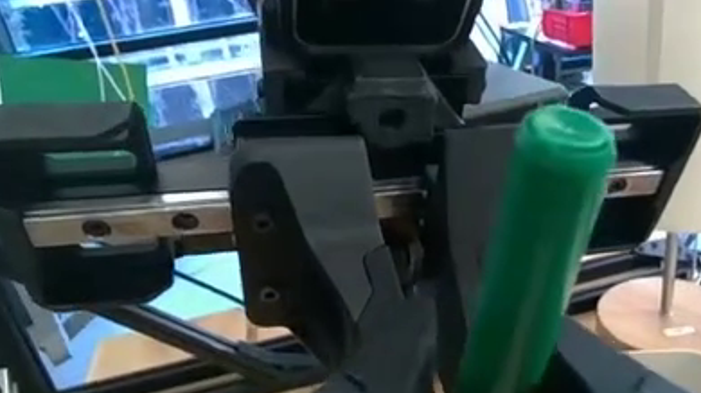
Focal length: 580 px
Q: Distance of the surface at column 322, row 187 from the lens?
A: 5.1in.
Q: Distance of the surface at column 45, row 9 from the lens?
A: 133.0in.
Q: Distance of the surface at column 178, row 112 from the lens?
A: 142.3in.
